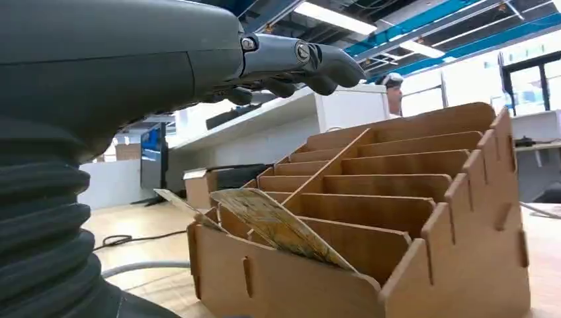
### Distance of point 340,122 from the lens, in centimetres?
About 53.2 centimetres

